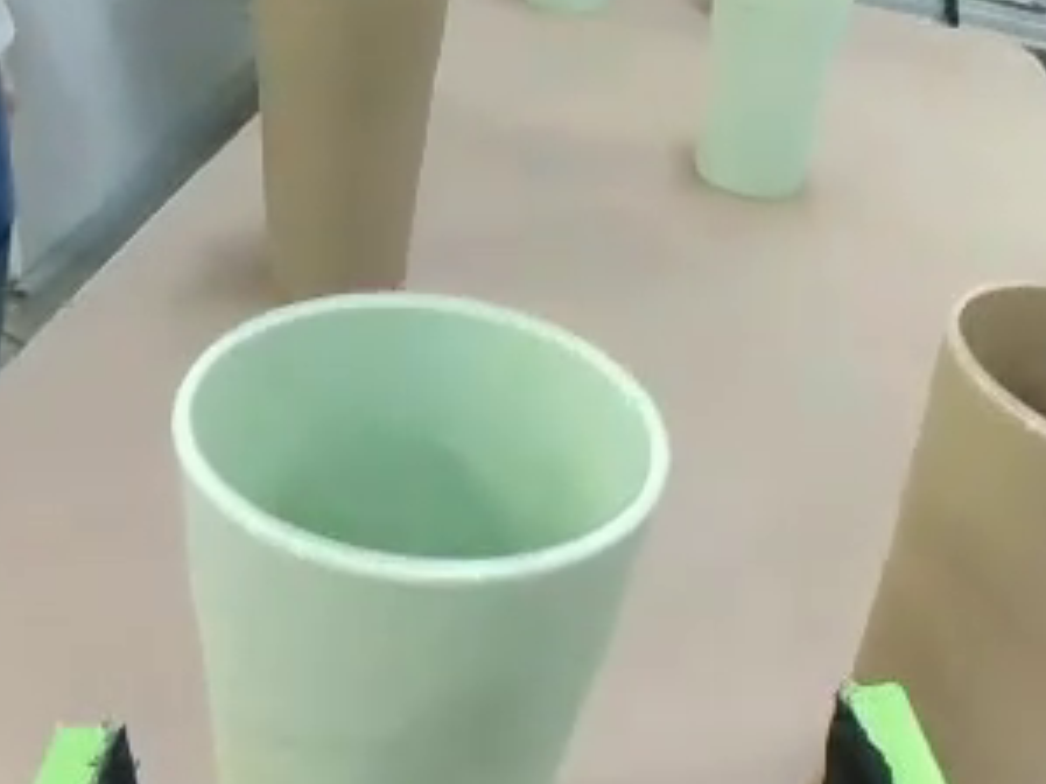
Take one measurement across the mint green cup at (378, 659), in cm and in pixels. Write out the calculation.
Physical size ≈ 7.2 cm
Endpoints: (209, 679), (608, 632)
Size in the image = √((608 - 209)² + (679 - 632)²) = 402 px
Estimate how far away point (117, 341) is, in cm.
55.0
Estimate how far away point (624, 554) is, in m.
0.204
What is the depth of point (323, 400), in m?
0.264
